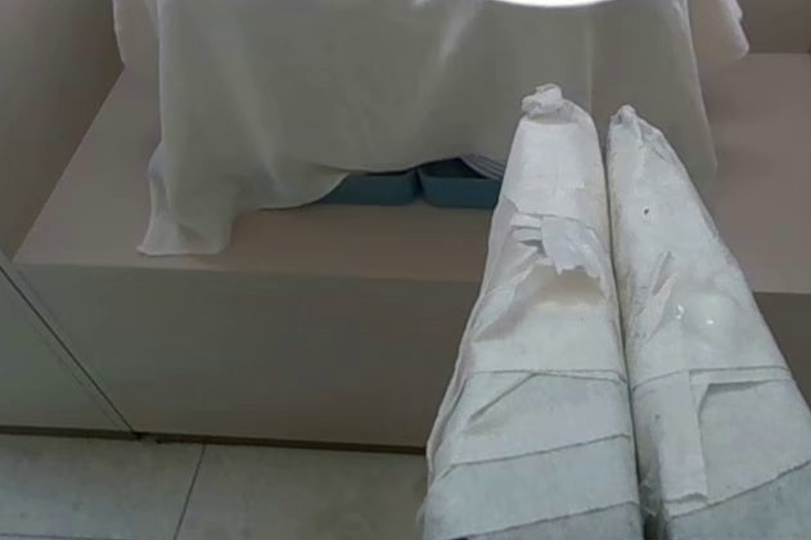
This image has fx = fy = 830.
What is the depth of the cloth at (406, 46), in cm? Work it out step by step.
Real size ≈ 51.4 cm
Edges: (157, 74), (738, 9)
Size in the image = √((738 - 157)² + (74 - 9)²) = 585 px
Depth = focal length × real size / size in the image = 830 × 51.4 / 585 = 72.9 cm
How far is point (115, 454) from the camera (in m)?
1.09
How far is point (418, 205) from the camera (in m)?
0.83
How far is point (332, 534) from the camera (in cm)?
102.4
